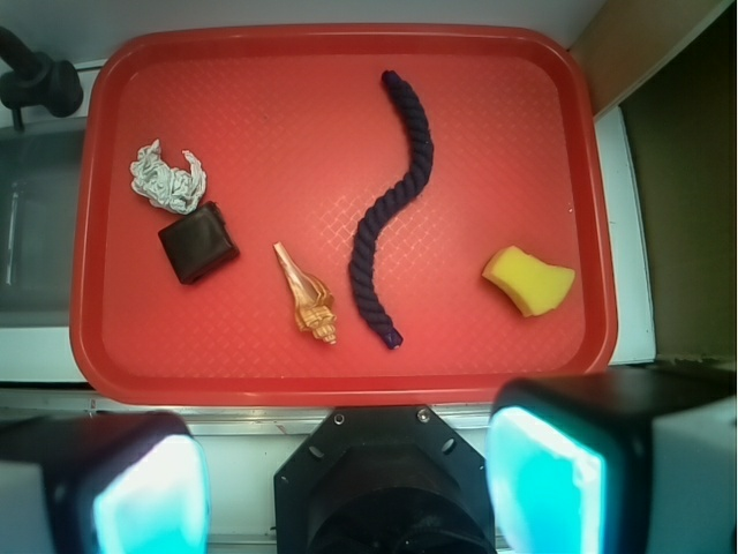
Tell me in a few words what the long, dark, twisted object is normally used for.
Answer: Tying or pulling things
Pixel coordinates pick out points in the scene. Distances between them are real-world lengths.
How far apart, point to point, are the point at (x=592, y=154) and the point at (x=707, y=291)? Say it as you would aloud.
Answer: Thirteen centimetres
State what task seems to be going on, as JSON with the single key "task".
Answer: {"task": "picking up or sorting small objects on a tray"}
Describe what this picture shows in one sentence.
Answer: A red tray seen from above holds a dark twisted rope, a spiral seashell, a yellow sponge-like piece, a dark square object and a crumpled pale bundle, with parts of a gripper visible along the bottom edge.
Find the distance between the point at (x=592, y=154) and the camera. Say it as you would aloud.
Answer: Twenty-nine centimetres
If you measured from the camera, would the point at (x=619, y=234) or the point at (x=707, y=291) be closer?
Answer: The point at (x=707, y=291)
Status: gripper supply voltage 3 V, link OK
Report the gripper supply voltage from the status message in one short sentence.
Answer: The gripper supply voltage is 3 V.
